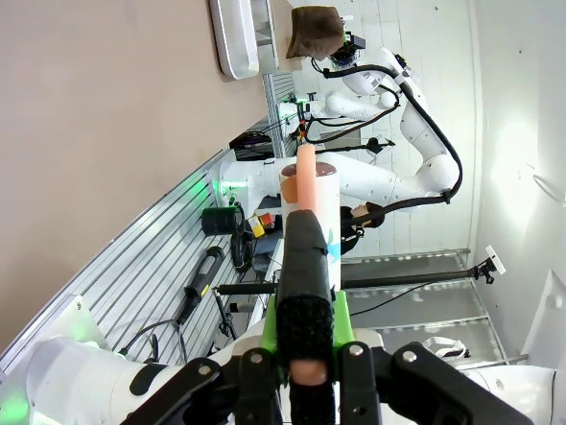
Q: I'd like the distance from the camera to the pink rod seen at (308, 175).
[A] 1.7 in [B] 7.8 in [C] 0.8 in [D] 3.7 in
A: [B]
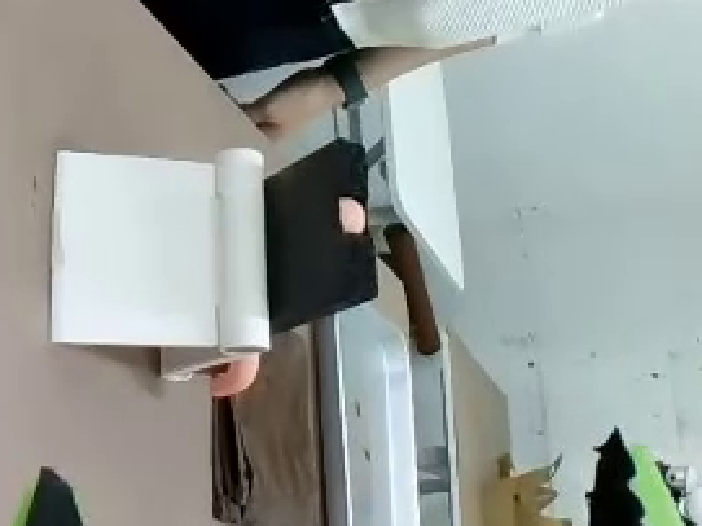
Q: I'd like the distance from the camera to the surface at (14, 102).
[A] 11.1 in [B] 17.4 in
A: [B]
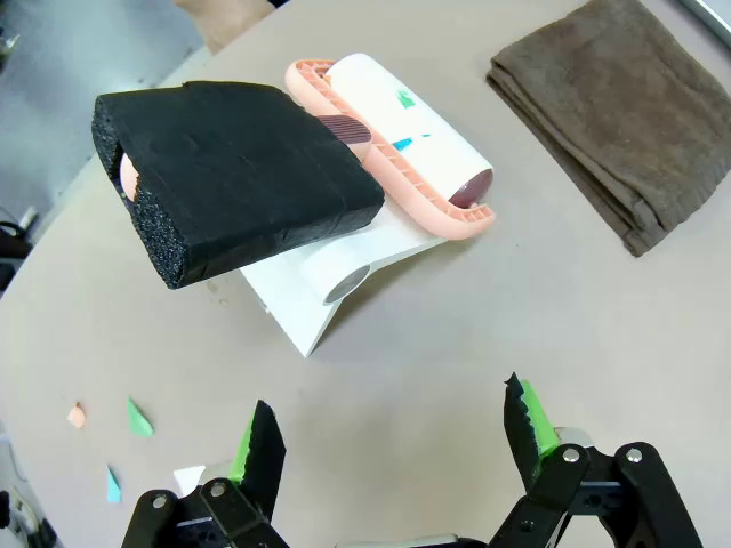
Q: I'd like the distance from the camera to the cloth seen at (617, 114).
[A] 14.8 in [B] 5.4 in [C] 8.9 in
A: [C]
